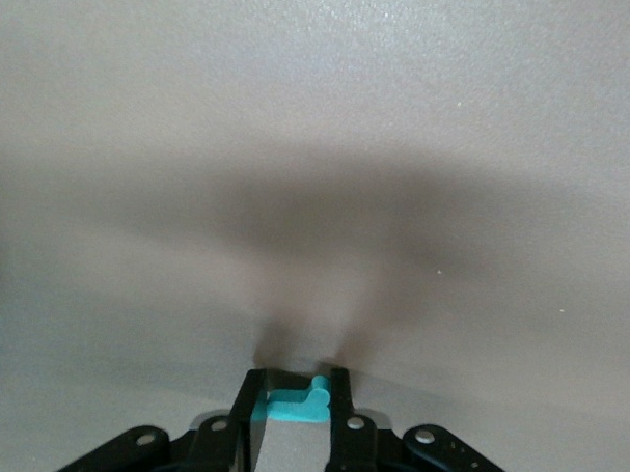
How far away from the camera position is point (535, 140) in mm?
122

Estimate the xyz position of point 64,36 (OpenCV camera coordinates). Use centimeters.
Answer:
(-7.8, -6.2, 12.6)

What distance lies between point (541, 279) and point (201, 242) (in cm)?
11.8

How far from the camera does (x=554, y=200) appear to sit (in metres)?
0.127

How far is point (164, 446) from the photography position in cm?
10.9

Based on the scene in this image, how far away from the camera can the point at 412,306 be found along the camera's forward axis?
143mm

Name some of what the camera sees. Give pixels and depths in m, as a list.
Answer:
- small teal letter (299,406): 0.150 m

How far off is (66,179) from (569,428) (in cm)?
20.8

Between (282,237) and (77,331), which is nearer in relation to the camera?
(282,237)

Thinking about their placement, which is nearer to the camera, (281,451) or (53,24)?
(53,24)

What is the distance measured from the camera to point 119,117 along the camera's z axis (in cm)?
13.2

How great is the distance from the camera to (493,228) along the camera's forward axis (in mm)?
131

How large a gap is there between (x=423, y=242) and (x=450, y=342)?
0.041 metres

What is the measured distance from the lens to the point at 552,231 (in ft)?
0.426

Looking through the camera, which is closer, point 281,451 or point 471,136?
point 471,136

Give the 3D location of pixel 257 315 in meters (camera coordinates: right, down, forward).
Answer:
(-0.021, 0.030, 0.150)

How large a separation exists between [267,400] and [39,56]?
14.1 cm

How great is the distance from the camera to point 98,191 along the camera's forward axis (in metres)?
0.141
